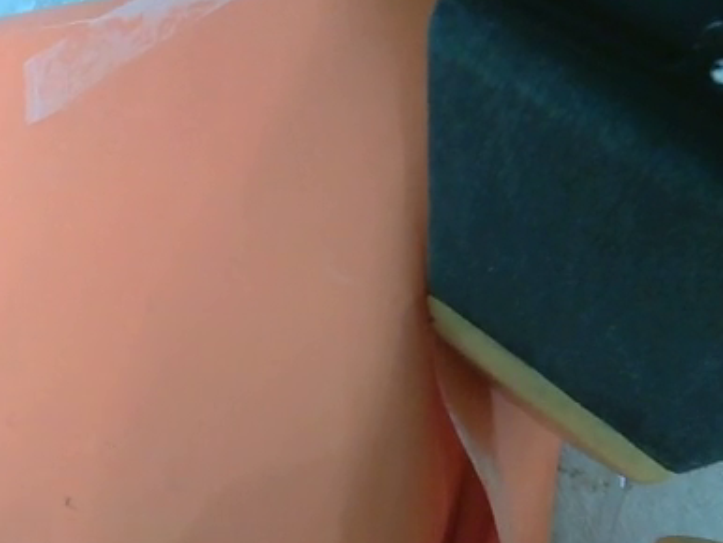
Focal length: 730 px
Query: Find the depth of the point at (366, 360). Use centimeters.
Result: around 10.2 centimetres
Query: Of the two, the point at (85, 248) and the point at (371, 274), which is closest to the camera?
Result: the point at (371, 274)
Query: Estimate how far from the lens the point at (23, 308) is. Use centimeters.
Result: around 13.4 centimetres
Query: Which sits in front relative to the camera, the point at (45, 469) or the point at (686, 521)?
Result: the point at (45, 469)
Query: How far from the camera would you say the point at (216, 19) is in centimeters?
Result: around 13.1 centimetres
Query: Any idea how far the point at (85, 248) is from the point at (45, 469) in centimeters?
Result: around 4.0 centimetres
